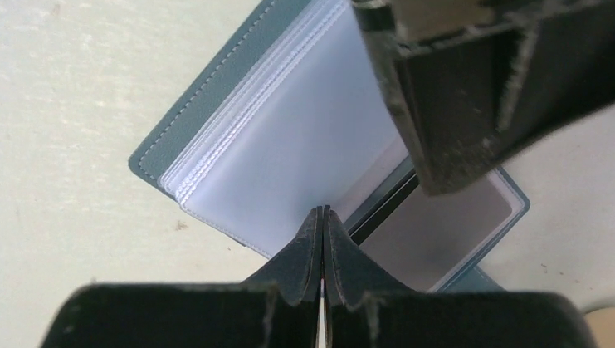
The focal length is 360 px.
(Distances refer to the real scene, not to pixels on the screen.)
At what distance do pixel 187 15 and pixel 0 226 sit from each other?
4.25 inches

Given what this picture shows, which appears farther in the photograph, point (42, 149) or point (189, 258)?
point (189, 258)

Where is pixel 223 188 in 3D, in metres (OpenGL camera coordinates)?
(-0.032, -0.005, -0.138)

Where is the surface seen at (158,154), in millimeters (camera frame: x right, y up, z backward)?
(-56, 7, -138)

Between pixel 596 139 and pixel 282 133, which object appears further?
pixel 596 139

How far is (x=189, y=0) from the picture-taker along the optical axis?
125 millimetres

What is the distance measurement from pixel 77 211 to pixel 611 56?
173mm

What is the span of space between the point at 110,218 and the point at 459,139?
0.440 feet

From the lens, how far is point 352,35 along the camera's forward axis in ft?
0.415

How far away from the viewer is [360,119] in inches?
5.41

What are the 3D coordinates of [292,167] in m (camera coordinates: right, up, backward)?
(-0.006, 0.003, -0.140)

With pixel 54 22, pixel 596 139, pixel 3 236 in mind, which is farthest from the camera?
pixel 596 139

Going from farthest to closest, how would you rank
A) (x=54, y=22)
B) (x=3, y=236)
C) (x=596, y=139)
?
(x=596, y=139) → (x=3, y=236) → (x=54, y=22)

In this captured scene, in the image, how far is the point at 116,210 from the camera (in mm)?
147

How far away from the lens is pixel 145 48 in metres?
0.128

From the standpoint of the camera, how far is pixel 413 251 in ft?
0.540

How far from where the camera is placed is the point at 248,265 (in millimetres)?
165

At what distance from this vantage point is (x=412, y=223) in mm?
159

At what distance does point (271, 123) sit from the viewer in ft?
0.435

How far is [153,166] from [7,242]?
66 millimetres

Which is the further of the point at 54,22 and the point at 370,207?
the point at 370,207

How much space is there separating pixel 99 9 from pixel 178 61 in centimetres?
2.8

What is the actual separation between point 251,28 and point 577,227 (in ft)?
0.657
